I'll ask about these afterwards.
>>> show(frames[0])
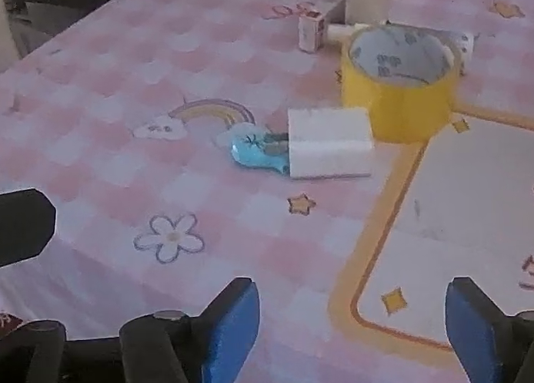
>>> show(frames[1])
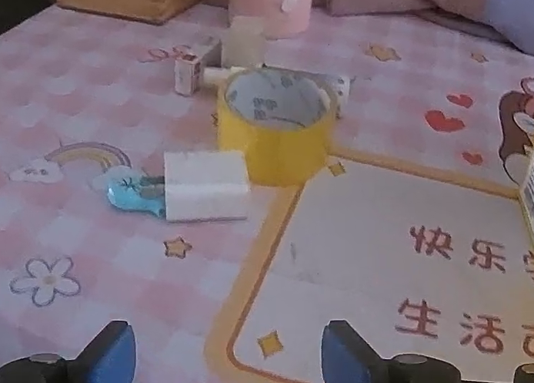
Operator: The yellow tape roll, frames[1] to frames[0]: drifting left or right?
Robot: Right
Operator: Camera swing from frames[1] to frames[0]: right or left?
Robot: Left
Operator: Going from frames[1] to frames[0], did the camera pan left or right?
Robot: Left
